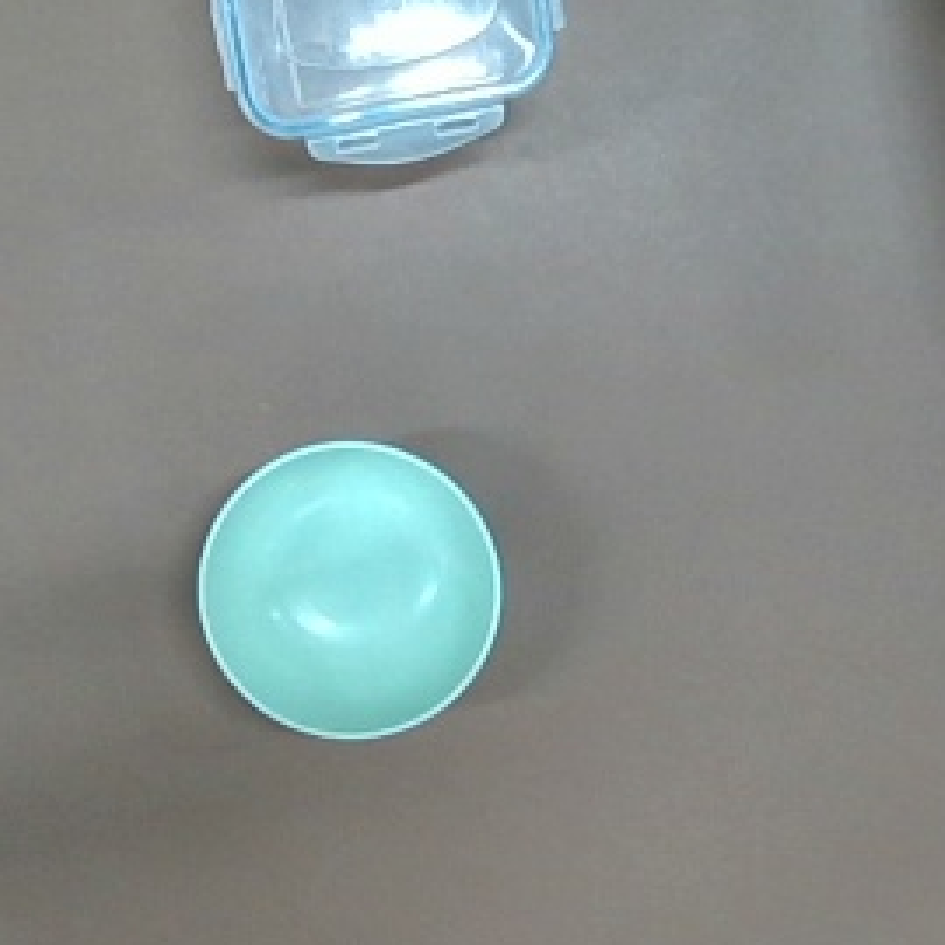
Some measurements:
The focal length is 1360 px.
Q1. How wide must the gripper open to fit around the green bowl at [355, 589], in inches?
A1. 5.4

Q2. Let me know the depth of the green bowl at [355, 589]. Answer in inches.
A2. 25.2

